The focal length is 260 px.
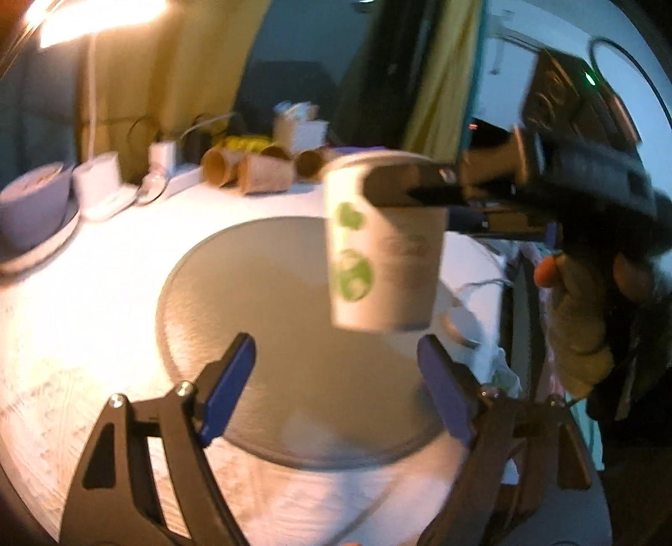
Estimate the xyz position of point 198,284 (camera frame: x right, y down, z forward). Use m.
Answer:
(-0.126, 0.012, 0.213)

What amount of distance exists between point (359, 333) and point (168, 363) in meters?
0.15

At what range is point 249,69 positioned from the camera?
0.48 meters

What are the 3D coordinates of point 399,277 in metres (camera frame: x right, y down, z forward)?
(0.026, 0.003, 0.105)

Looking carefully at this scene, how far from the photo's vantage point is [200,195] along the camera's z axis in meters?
0.37

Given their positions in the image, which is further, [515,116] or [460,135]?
[515,116]

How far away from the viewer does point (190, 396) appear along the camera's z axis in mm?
70

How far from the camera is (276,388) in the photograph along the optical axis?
0.16 m

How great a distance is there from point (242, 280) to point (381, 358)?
14.3 cm

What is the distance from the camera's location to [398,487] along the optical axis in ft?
0.38

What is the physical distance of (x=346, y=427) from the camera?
0.475ft

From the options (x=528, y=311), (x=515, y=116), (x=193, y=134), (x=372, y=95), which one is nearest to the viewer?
(x=193, y=134)

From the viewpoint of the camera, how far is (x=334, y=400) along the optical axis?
0.524 ft

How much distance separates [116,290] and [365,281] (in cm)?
22.9

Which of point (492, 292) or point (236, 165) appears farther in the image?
point (236, 165)

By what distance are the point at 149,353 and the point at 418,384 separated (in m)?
0.21

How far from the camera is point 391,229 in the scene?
0.10 meters

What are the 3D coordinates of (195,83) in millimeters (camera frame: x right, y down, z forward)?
(-251, -339, 318)

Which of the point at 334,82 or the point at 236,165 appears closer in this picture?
the point at 236,165

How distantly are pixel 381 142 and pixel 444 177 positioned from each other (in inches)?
47.00

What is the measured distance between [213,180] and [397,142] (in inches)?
38.71

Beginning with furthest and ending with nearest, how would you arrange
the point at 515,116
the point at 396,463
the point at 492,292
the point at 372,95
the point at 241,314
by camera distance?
1. the point at 515,116
2. the point at 372,95
3. the point at 492,292
4. the point at 241,314
5. the point at 396,463

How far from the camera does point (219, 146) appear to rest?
45.9 centimetres
